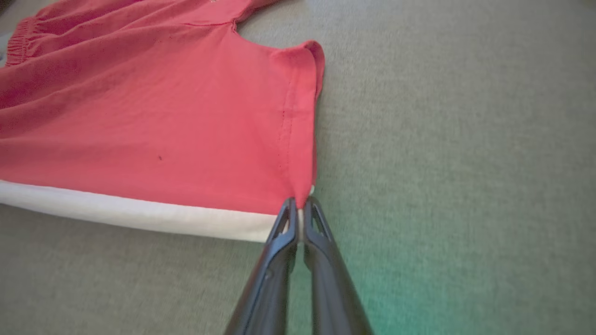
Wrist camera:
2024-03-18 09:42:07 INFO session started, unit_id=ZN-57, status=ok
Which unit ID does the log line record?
ZN-57
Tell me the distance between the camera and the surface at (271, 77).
0.161 metres
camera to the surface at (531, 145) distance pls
0.127 metres
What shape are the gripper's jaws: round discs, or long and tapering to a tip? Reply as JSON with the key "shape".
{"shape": "long and tapering to a tip"}
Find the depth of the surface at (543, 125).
0.131 metres
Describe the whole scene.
A red piece of clothing with a white band along its lower edge is spread over a plain grey-green surface, mostly on the left of the view. Two slim dark gripper jaws reach up from the bottom and meet at the corner of the cloth. The right side of the surface is empty, with a greener tint towards the bottom.
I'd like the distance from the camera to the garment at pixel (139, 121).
0.165 metres
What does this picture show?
A robot gripper's dark jaws are closed at the edge of a red garment with a white band, lying on a grey-green surface.
